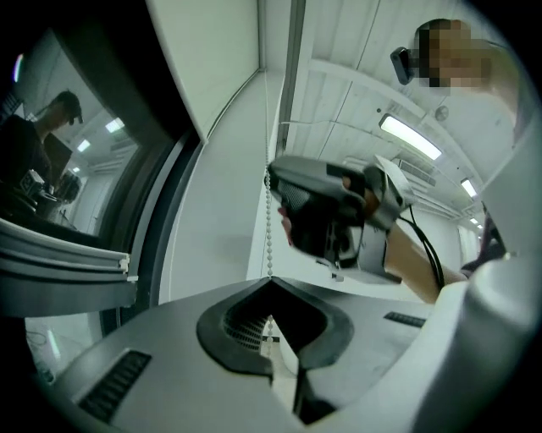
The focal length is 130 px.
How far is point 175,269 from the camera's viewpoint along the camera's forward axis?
0.874 ft

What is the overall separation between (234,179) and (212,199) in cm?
8.0

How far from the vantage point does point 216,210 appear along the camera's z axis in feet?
1.039

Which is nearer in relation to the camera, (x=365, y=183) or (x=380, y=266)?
(x=380, y=266)

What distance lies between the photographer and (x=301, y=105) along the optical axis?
1107 millimetres

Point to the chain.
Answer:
[268,219]

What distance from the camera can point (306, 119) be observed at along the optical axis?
137.0cm

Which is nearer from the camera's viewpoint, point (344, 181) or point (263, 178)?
point (344, 181)

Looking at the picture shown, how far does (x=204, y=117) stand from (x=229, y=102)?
24.6 centimetres

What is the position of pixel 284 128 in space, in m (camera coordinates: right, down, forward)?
(0.194, -1.204, 1.528)

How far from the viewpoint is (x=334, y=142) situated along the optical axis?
161.5 cm

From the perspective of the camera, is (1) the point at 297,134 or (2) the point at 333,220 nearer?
(2) the point at 333,220

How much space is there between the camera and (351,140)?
1.516 metres

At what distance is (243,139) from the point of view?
398 mm

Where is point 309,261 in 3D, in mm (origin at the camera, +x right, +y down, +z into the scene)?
(564, 660, 1757)

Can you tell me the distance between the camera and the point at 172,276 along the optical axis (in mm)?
260

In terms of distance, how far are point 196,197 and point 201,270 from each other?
19.6 cm

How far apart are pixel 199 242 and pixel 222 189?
0.496 feet
